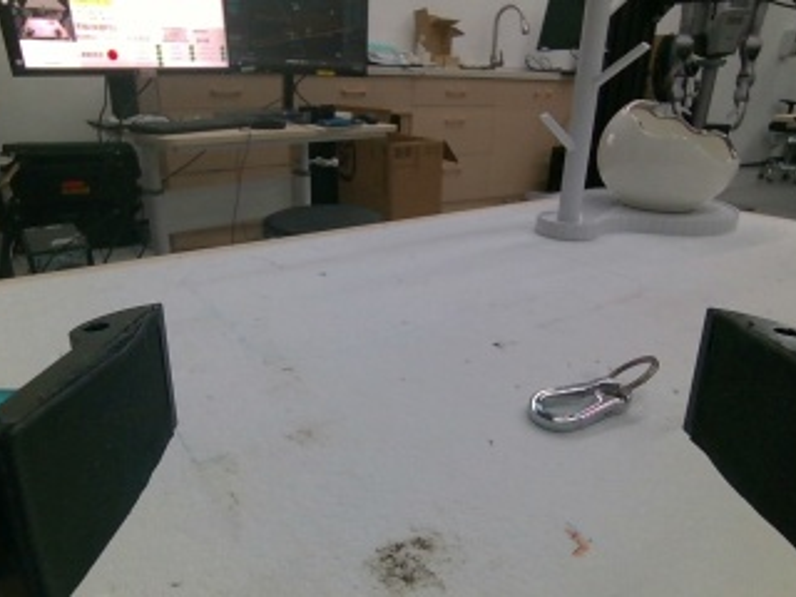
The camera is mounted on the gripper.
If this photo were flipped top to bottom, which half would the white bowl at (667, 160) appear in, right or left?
right
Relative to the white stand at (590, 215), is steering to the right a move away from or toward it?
toward
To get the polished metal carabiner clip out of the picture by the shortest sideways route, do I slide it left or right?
right
